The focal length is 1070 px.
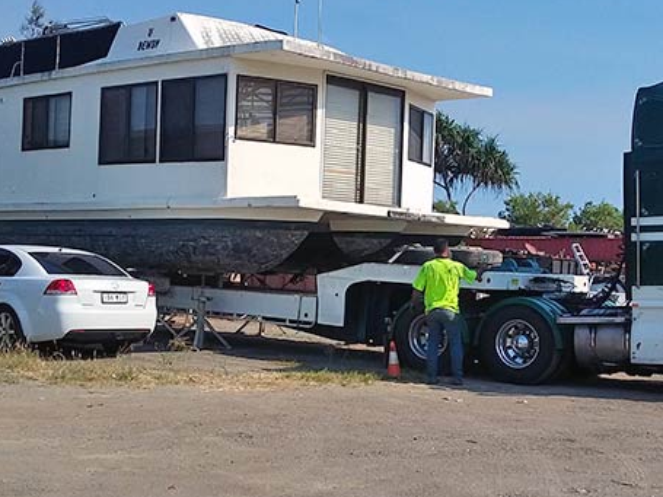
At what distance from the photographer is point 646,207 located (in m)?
12.1

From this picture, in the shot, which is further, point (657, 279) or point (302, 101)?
point (302, 101)

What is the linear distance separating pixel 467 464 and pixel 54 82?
38.9ft

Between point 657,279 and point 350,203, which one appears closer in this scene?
point 657,279

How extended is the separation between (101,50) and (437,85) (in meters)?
5.46

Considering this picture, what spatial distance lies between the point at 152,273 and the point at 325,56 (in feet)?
14.7

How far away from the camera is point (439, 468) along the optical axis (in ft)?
24.1

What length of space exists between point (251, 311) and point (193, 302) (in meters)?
1.02

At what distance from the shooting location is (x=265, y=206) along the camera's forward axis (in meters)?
14.3

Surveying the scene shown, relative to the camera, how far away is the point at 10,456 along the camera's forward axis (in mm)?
7463

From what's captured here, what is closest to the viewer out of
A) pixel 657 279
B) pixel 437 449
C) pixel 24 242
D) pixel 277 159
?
pixel 437 449

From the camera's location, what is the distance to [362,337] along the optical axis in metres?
15.1

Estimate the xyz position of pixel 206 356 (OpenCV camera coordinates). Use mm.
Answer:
(-1733, 1498, 15026)

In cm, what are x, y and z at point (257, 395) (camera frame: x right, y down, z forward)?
(-74, 148, 1081)

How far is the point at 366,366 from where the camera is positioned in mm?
14580

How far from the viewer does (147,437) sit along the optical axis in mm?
8278

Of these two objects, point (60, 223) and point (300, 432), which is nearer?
point (300, 432)

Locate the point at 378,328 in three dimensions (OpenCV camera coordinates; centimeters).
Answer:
(65, 112, 1493)

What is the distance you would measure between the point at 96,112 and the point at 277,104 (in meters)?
3.26

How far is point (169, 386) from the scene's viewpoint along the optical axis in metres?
11.3

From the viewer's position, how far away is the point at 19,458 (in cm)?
742

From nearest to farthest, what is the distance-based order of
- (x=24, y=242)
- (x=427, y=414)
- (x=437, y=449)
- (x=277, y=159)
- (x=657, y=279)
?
(x=437, y=449), (x=427, y=414), (x=657, y=279), (x=277, y=159), (x=24, y=242)

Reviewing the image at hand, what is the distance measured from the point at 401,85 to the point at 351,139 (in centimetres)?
121
